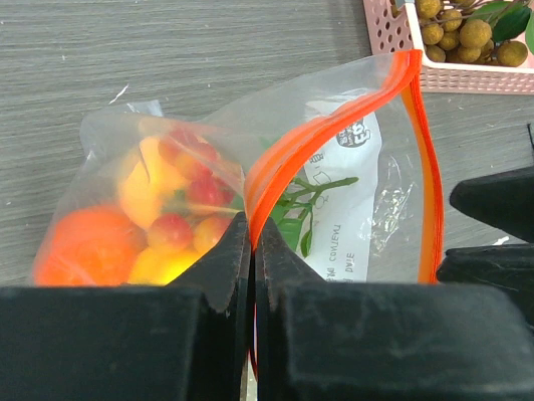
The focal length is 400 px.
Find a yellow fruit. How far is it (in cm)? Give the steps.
Location: (476, 30)
Edge pixels: (475, 19), (475, 47)
Span in pixels = 47 − 19 = 28 px
Physical span ≈ 2.6 cm
Depth = focal length × physical span / span in pixels = 400 × 2.6 / 28 = 37.1 cm
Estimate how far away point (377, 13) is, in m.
0.43
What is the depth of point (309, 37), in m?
0.43
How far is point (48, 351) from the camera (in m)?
0.03
